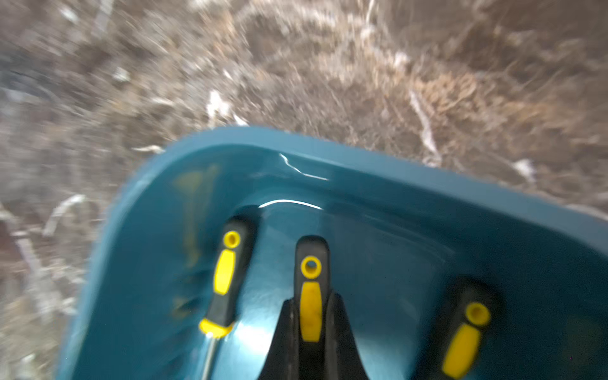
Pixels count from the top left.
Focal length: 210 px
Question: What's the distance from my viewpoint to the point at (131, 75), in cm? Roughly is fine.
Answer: about 16 cm

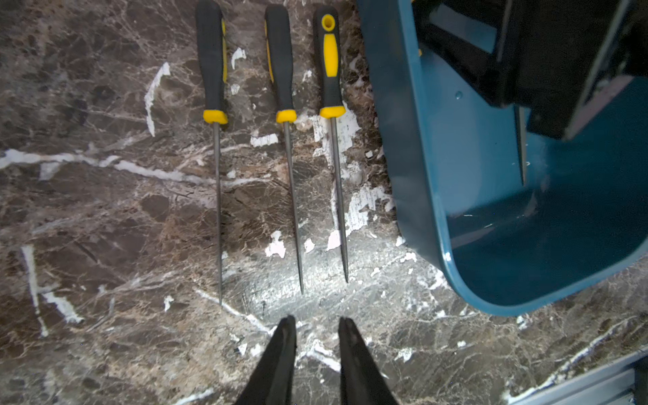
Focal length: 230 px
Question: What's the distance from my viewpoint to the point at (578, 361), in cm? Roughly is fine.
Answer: about 23 cm

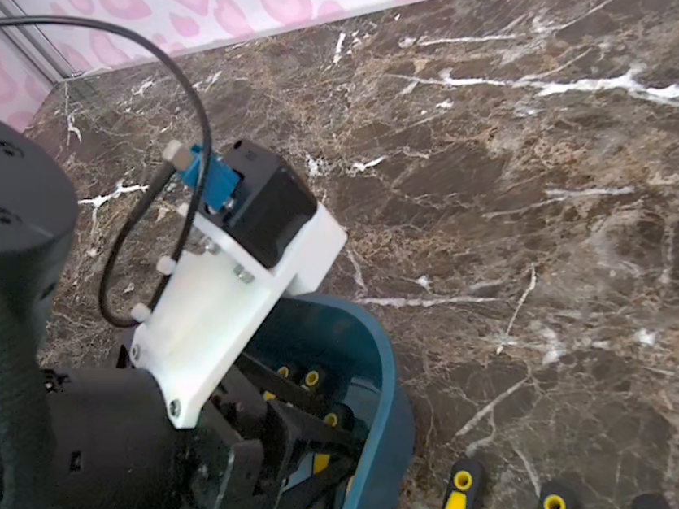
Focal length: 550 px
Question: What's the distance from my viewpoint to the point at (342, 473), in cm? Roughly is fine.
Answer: about 24 cm

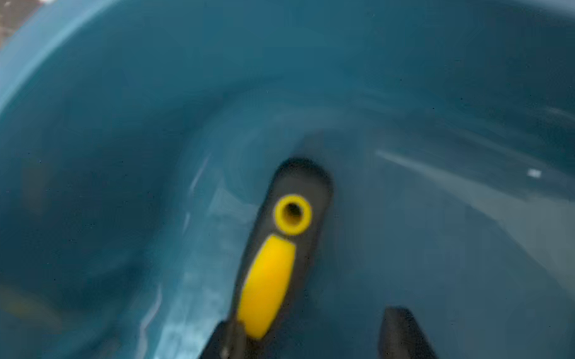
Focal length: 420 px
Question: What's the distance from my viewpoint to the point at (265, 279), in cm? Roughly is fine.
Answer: about 10 cm

